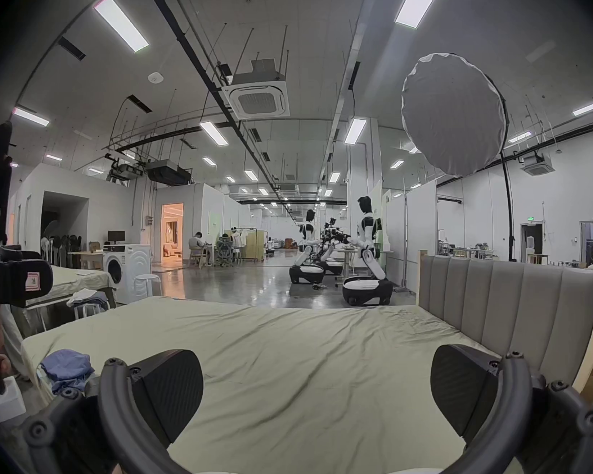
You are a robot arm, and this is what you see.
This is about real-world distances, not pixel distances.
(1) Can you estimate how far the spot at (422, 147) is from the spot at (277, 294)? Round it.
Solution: ~3.18 meters
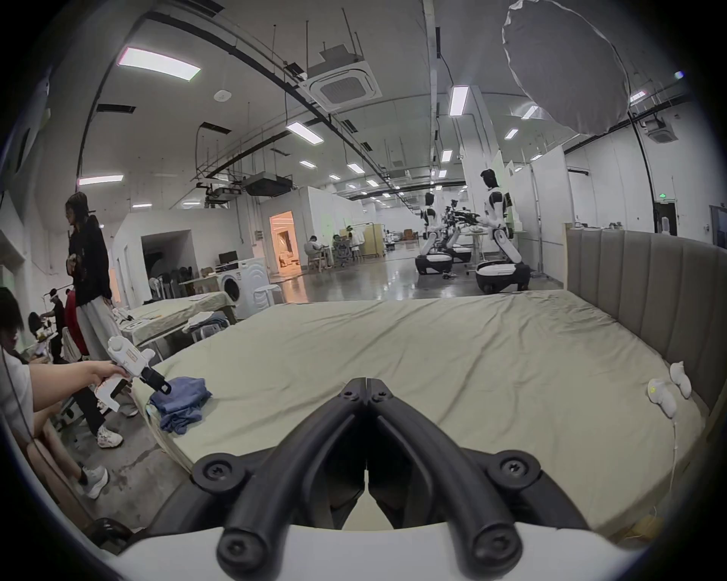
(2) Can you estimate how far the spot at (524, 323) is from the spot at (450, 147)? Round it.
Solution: ~8.06 meters
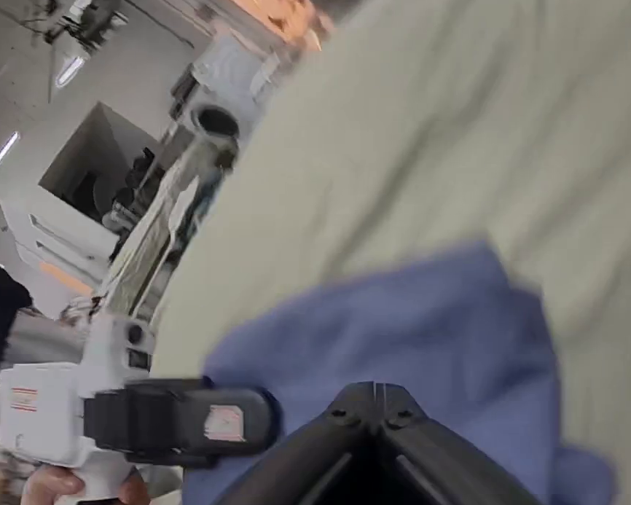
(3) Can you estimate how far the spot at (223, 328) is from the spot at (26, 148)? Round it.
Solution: ~7.76 meters
